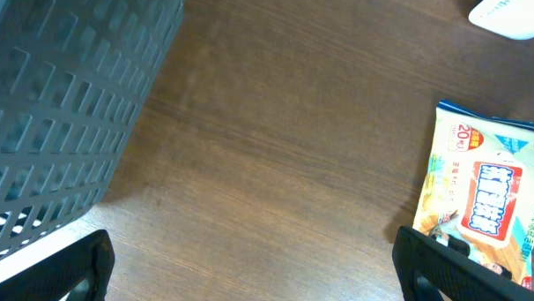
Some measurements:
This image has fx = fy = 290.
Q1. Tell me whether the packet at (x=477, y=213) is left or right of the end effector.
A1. For alignment with the packet at (x=477, y=213), the direction of travel is right.

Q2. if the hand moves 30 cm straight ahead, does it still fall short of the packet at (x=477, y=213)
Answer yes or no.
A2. no

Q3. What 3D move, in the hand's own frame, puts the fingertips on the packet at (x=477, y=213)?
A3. The hand-frame displacement from the fingertips to the packet at (x=477, y=213) is 27.9 cm right, 16.3 cm down and 21.0 cm forward.

